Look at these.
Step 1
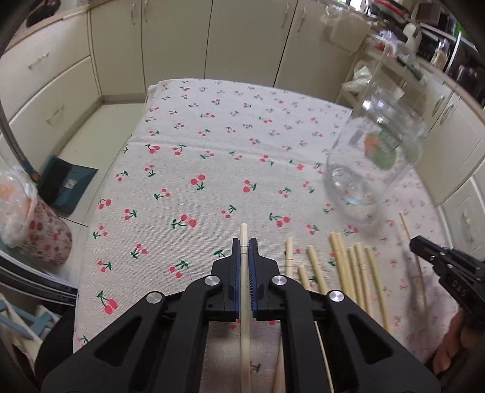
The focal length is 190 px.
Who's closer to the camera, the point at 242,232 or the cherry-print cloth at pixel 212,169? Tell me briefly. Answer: The point at 242,232 is closer to the camera.
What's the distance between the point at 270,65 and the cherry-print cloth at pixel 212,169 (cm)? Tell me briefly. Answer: Around 88 centimeters, point to point.
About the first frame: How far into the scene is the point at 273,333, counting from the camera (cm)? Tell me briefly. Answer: Roughly 11 centimeters from the viewpoint.
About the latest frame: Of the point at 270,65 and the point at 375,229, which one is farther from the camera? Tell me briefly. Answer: The point at 270,65, by depth.
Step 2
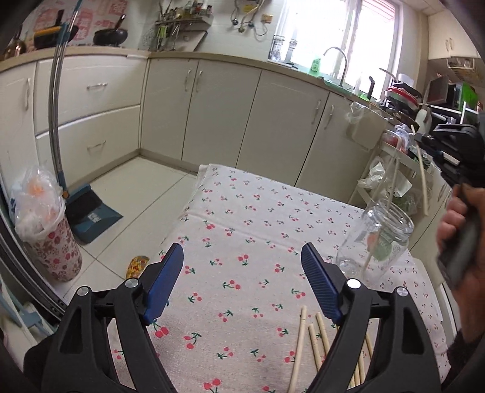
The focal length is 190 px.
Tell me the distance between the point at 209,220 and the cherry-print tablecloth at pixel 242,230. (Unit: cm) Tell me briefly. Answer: Just about 5 centimeters.
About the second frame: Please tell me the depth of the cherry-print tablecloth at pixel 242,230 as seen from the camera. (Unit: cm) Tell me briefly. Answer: Close to 26 centimeters.
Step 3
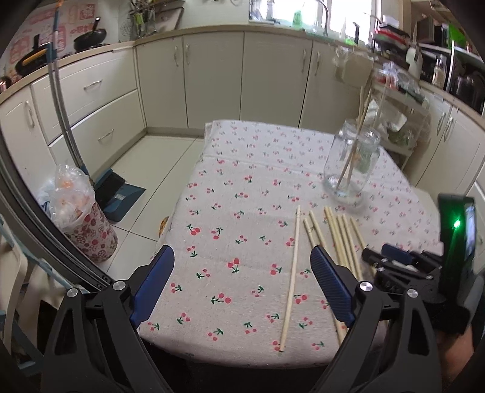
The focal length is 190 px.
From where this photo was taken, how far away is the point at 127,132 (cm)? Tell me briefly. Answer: Around 107 centimeters.
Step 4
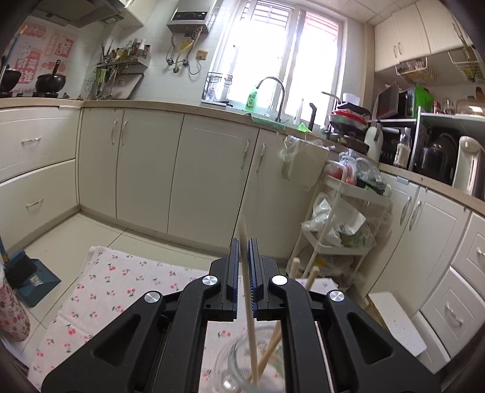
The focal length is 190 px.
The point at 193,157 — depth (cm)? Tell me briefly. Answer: Approximately 88 centimeters.
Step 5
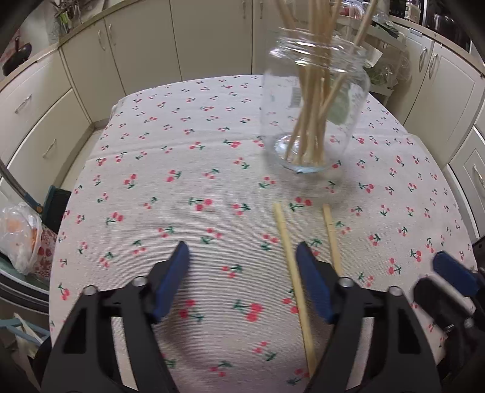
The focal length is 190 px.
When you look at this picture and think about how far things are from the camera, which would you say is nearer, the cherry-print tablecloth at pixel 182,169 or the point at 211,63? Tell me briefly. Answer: The cherry-print tablecloth at pixel 182,169, it seems.
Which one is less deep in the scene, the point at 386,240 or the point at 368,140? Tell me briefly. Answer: The closer one is the point at 386,240.
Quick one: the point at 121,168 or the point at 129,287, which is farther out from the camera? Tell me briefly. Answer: The point at 121,168 sits farther back.
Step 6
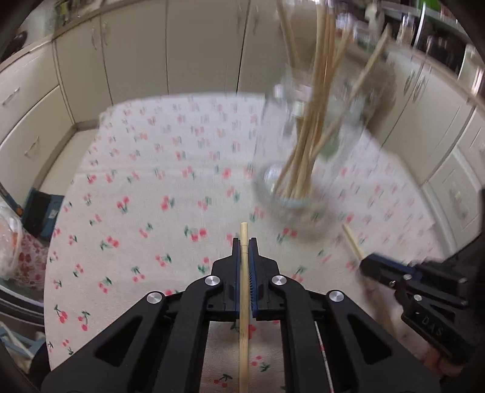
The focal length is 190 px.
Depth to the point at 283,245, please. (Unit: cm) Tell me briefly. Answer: About 16 centimeters.
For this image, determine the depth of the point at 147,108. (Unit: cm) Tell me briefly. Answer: Estimated at 26 centimeters.
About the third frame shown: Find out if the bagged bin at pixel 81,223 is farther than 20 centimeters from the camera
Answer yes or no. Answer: yes
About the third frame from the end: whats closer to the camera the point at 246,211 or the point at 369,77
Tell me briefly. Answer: The point at 246,211, I think.
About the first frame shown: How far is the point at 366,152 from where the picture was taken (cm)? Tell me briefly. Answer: It's about 14 centimeters away.
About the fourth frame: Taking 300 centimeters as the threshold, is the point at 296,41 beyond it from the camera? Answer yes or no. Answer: no
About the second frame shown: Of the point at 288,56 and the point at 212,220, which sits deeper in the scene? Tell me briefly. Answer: The more distant is the point at 288,56.
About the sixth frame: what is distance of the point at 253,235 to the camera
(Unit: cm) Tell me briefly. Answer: Estimated at 16 centimeters.
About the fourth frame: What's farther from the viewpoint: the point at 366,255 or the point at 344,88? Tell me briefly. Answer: the point at 344,88
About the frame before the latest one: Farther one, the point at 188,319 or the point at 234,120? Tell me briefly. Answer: The point at 234,120 is deeper.
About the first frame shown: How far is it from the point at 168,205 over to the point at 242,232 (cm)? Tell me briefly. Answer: Somewhere around 7 centimeters.
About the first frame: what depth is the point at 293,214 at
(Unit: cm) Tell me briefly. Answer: Close to 17 centimeters.
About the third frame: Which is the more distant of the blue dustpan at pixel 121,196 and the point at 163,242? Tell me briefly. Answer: My answer is the blue dustpan at pixel 121,196.
